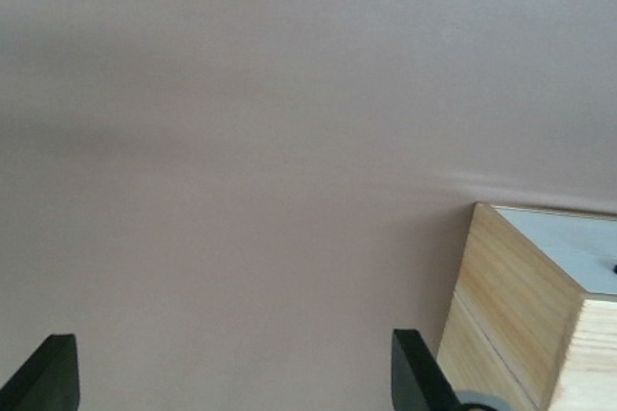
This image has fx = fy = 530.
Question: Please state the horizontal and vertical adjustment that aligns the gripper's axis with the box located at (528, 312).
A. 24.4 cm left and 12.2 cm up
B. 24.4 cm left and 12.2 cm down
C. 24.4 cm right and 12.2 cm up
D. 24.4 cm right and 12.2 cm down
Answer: D. 24.4 cm right and 12.2 cm down

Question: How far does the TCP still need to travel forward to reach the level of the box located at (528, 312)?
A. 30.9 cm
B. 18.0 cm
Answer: A. 30.9 cm

